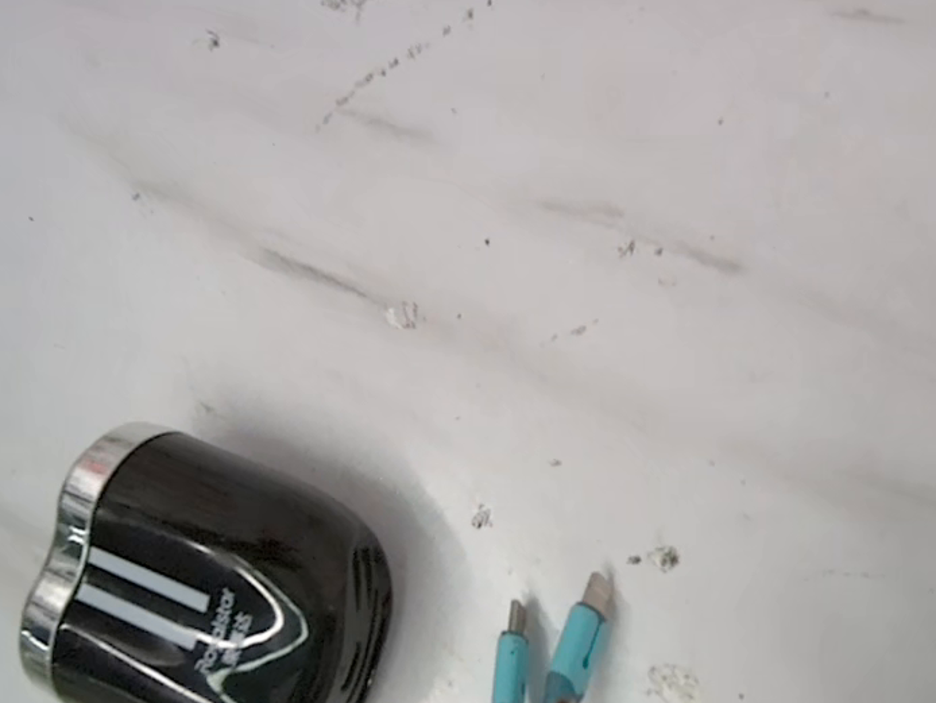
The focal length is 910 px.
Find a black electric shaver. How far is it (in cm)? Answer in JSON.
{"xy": [207, 622], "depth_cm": 16.5}
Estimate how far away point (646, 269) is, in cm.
18.0
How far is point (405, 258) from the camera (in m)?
0.196
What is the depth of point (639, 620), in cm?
17.4
